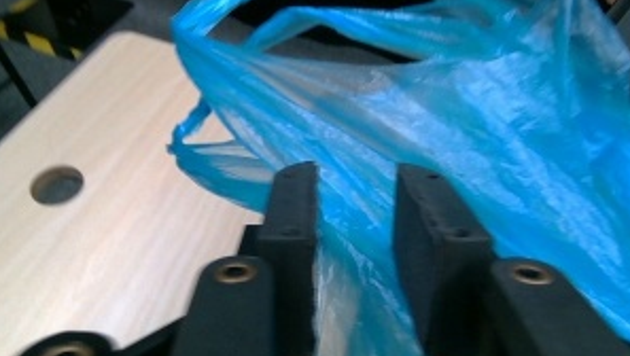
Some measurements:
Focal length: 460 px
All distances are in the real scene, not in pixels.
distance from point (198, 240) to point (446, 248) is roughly 396 mm
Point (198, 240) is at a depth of 444 mm.
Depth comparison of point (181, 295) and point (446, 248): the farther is point (181, 295).
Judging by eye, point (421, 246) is 83 mm from the camera.
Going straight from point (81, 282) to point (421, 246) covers 400 mm.
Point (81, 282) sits 404 mm from the camera.
